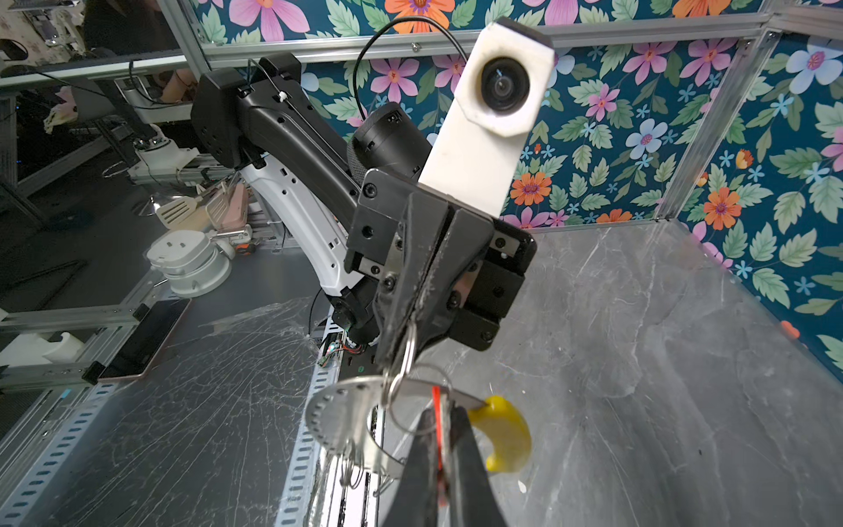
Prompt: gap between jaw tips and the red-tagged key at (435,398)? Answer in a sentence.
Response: The Euclidean distance from the gripper fingertips to the red-tagged key at (435,398) is 0.4 inches.

